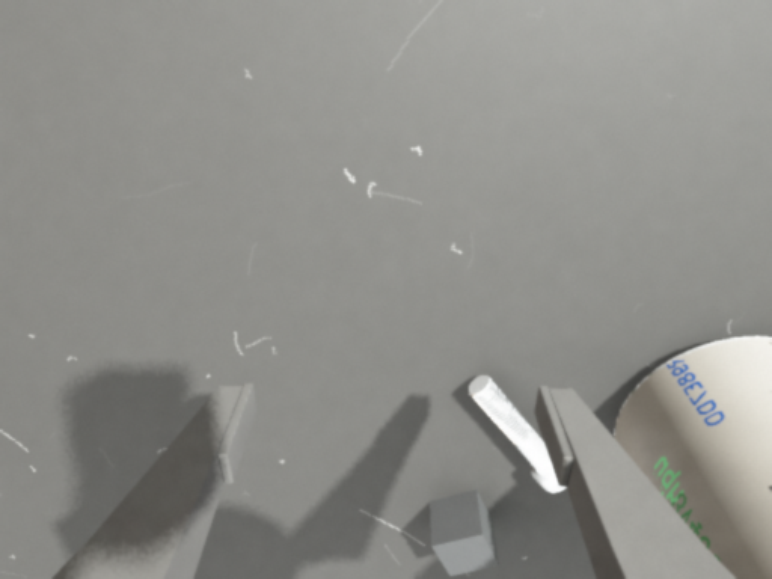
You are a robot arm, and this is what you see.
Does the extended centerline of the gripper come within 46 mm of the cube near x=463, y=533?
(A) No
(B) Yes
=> A
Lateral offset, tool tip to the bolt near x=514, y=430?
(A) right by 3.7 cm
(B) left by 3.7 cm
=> A
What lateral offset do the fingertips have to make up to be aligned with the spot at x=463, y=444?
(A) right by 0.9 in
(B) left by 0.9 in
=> A
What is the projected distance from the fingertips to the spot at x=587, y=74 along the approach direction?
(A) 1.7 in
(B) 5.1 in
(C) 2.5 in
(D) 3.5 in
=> A
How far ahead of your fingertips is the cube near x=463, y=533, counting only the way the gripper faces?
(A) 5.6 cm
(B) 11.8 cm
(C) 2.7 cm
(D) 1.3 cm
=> C
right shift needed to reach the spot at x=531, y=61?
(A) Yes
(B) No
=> A
